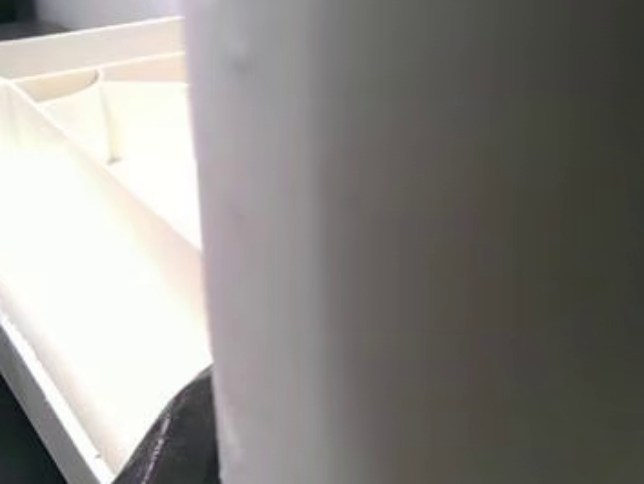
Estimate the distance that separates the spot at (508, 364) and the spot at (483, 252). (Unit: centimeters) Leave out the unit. 0.8
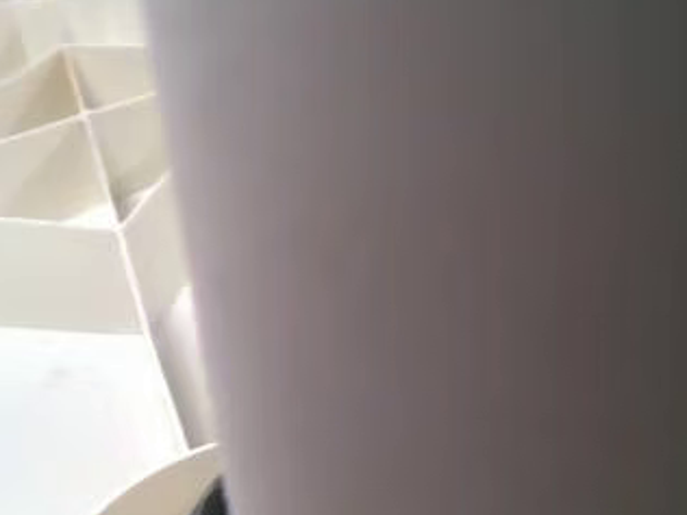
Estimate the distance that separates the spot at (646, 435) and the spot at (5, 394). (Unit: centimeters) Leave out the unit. 20.8
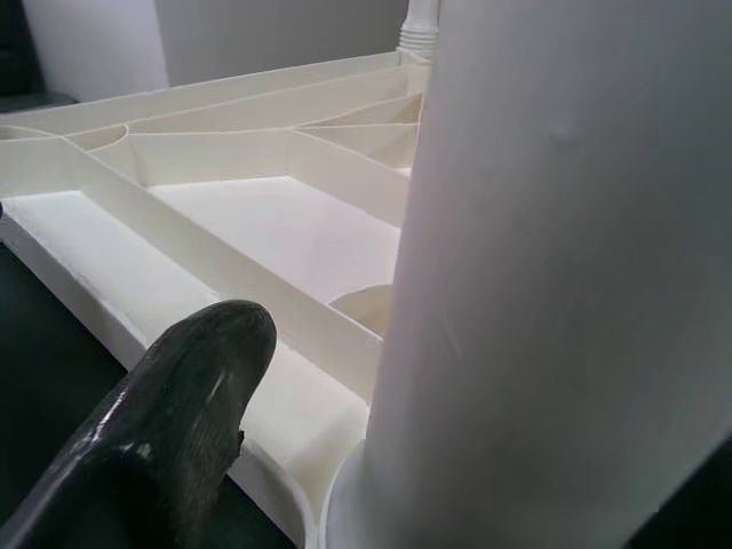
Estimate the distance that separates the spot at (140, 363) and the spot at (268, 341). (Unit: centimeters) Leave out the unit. 2.4
